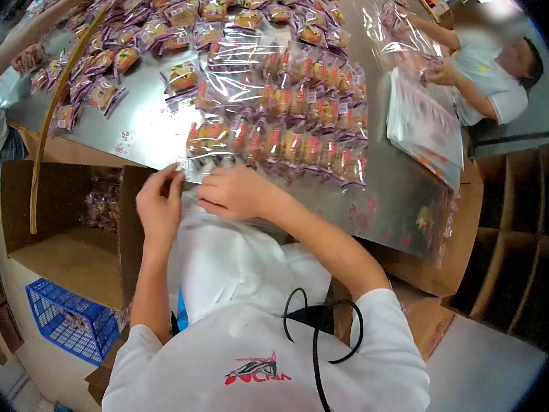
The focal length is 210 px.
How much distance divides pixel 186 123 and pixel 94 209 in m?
0.865

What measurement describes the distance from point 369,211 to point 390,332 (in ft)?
1.029

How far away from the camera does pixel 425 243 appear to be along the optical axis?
1.756ft

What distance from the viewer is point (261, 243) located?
1.659ft

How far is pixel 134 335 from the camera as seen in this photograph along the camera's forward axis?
254 mm

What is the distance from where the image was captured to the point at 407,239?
515 millimetres

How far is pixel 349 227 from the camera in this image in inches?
18.28

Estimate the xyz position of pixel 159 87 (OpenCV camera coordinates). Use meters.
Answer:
(-0.239, -0.249, 0.343)

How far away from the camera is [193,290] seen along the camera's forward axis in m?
0.446

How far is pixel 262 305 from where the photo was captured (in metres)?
0.447

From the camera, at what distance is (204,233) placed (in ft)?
1.513

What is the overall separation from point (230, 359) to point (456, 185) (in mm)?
813

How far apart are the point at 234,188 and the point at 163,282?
0.212 meters

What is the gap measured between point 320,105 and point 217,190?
248 millimetres

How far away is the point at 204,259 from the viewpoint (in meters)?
0.454

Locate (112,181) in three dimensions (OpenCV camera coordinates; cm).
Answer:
(-78.3, -11.8, 79.7)

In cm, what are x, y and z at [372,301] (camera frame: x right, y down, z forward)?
(15.2, 14.6, 27.6)

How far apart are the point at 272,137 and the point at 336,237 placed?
0.200 metres
